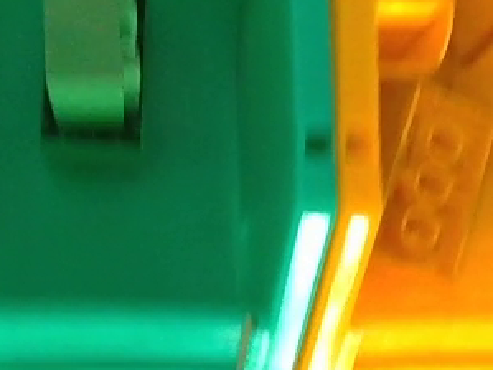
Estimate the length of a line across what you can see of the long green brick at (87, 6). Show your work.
True size: about 2.5 cm
Edge pixels: (44, 7), (138, 5)
Size in the image = sqrt((138 - 44)^2 + (7 - 5)^2) = 94 px
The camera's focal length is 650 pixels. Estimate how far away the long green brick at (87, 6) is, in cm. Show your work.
Depth = focal length * true size / size in the image = 650 * 2.5 / 94 = 17.3 cm
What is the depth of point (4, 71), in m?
0.212
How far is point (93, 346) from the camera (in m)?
0.168
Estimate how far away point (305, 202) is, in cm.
14.7
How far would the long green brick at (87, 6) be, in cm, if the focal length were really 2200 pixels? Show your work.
Depth = focal length * true size / size in the image = 2200 * 2.5 / 94 = 58.5 cm
